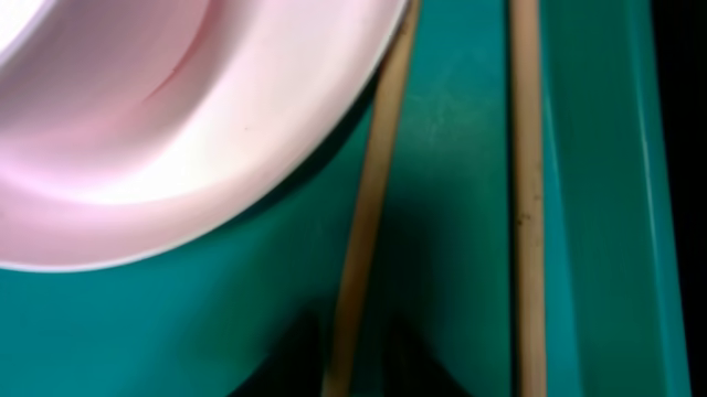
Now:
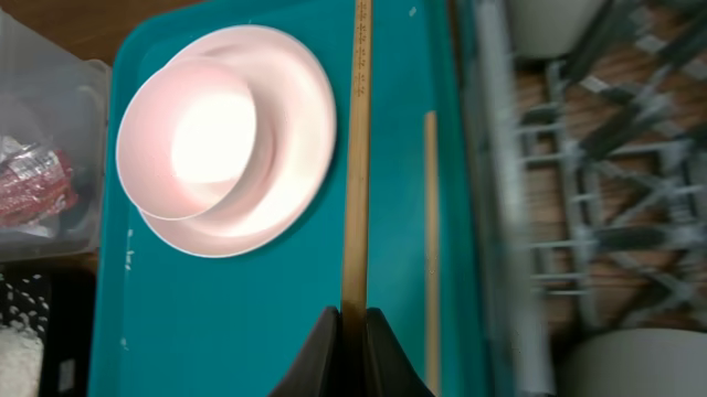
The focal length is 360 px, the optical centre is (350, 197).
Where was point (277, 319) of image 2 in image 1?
[148, 380]
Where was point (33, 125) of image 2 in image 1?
out of view
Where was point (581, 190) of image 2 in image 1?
out of view
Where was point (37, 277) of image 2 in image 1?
out of view
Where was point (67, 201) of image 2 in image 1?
out of view
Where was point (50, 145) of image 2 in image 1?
out of view
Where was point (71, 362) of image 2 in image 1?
out of view
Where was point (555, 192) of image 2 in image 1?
out of view
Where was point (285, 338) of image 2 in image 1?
out of view
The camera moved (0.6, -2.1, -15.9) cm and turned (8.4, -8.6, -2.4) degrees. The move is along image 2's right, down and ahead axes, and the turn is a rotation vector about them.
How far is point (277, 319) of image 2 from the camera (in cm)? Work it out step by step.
In image 1: (148, 380)
Lens distortion: small
With the camera's turn undone = (148, 380) rotated by (-8.4, 8.6, 2.4) degrees = (192, 427)
Parallax in y = 427 - 319 = 108 px
Pixels from centre = 427 - 197 = 230 px
Depth = (focal length * move down - pixels from centre * move ahead) / parallax = (360 * (-2.1) - 230 * (-15.9)) / 108 = (-756 - (-3657)) / 108 = 2901 / 108 = 26.9 cm
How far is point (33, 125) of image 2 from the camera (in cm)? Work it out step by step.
In image 1: out of view, so can't triangulate
Estimated depth ≈ 28.1 cm
